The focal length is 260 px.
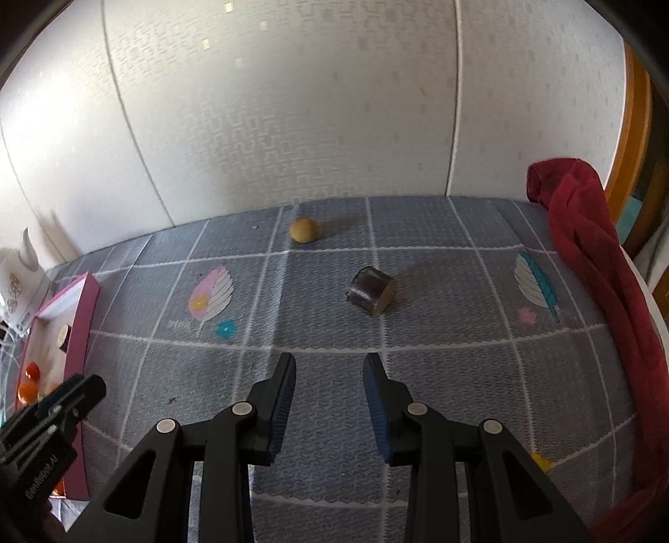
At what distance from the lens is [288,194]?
308 millimetres

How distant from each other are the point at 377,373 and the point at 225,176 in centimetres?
29.7

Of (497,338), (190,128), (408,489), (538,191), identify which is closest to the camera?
(408,489)

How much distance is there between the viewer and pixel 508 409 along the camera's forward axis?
0.132 m

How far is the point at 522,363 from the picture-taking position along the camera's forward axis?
150 millimetres

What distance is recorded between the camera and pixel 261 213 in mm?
307

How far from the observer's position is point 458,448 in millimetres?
61

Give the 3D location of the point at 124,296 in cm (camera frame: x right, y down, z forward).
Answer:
(-25.4, 0.6, 24.6)

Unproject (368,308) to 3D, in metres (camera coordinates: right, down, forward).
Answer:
(0.028, 0.012, 0.182)

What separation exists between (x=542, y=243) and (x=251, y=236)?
13.86 inches

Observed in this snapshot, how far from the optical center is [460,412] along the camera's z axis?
0.139 m

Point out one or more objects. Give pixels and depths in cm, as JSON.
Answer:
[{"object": "round yellow fruit", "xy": [303, 230], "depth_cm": 24.7}, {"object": "mat", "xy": [439, 376], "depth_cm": 15.8}]

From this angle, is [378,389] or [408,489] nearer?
[378,389]

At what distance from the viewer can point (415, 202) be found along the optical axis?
11.42 inches

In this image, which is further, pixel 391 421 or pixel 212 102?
pixel 212 102

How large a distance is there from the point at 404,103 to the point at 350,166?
10.2 cm

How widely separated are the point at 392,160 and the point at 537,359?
26.0cm

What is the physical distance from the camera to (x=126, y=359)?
189 millimetres
